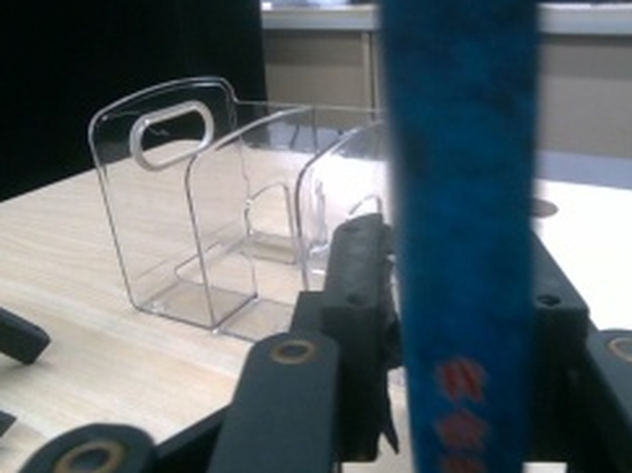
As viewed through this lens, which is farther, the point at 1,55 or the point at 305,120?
the point at 1,55

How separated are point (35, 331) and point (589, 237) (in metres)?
0.431

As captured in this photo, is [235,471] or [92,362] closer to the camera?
[235,471]

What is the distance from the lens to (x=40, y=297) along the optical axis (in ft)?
1.509

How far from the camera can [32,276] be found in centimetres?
49.4

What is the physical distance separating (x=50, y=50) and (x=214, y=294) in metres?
1.275

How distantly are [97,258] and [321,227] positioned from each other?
0.876 ft

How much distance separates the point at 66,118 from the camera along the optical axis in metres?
1.481

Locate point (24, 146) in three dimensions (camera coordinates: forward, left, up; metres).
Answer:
(1.412, 0.686, 0.214)

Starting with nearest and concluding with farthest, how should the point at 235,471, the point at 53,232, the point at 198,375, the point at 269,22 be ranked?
the point at 235,471 → the point at 198,375 → the point at 53,232 → the point at 269,22

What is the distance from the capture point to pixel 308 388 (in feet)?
0.207

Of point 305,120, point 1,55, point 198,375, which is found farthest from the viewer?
point 1,55

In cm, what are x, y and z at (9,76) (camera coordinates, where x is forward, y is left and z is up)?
(136.0, 69.7, 36.8)

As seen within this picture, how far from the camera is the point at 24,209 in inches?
25.09

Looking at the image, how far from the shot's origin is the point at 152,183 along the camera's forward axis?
1.343 feet

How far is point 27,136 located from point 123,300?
3.744ft

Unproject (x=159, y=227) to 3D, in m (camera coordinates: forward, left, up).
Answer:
(0.416, 0.109, 0.007)

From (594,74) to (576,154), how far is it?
23.3 cm

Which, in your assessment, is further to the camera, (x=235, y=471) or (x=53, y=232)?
(x=53, y=232)

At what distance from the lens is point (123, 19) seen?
1.548 metres

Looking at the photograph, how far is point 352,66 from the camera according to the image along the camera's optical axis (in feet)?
5.930

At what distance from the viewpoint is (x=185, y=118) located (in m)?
0.437

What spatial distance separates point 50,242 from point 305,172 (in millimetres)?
347
